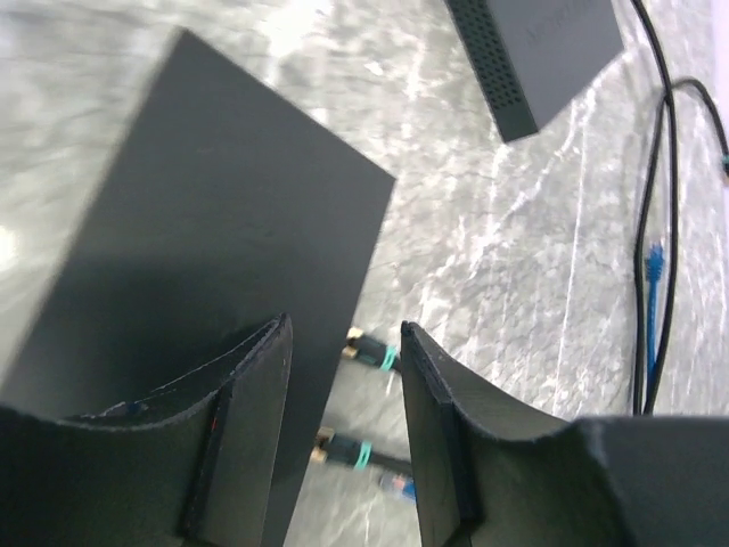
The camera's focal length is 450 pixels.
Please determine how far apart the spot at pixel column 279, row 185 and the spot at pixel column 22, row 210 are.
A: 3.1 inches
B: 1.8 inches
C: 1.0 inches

A

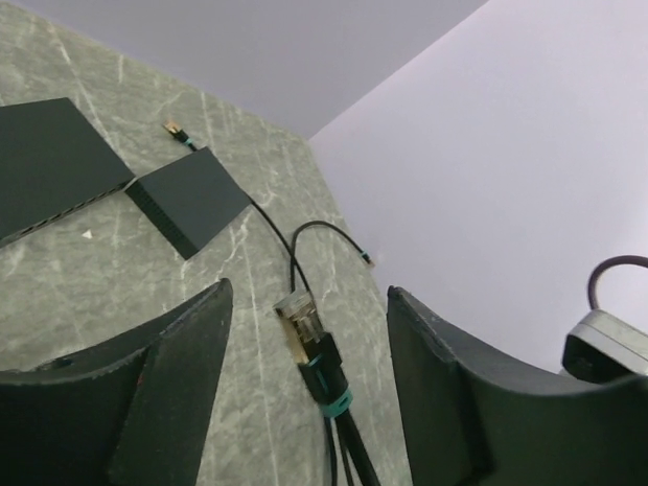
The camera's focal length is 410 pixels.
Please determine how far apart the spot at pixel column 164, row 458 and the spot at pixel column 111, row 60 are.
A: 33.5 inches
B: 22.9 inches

B

